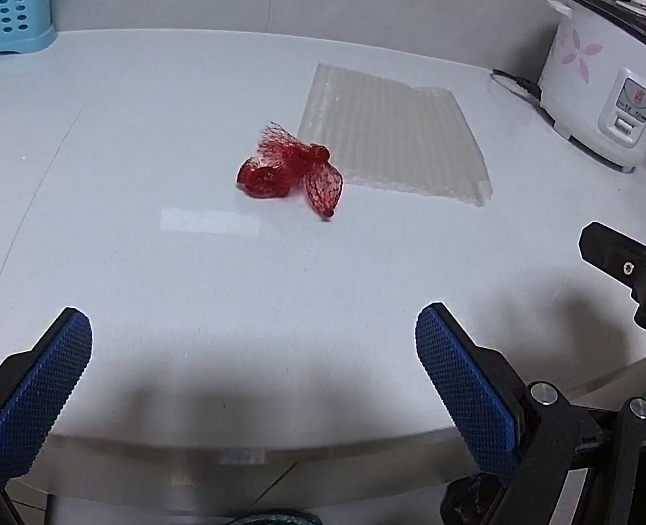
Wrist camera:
Operator: Work out how far the spot at <164, 152> is from the camera's viewpoint. (in metres) Digits only.
Robot: 0.298
Operator: From the camera's point of view, is the spot at <156, 310> or the spot at <389, 500> farther away?
Robot: spot at <389, 500>
Operator: What's the distance from my viewpoint to the spot at <147, 222> in metres? Digits only.
Robot: 0.248
